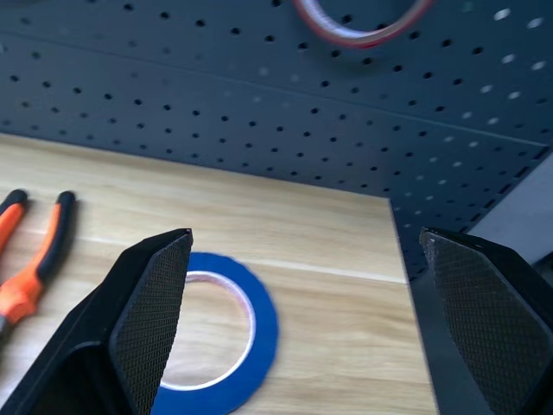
Looking through the camera, the spot at (392, 188) is about 14 inches away.
Looking at the spot at (401, 124) and the blue tape near (217, 338), the camera sits closer to the blue tape near (217, 338).
From where the picture was taken, the spot at (295, 375) is about 9 inches away.
In camera coordinates, the spot at (268, 319) has a depth of 9 inches.
Seen from the camera, the spot at (79, 45) lies at a depth of 10 inches.
The 3D distance between the spot at (295, 375) and the blue tape near (217, 338) comes to 2 inches.
The depth at the spot at (333, 79) is 10 inches.
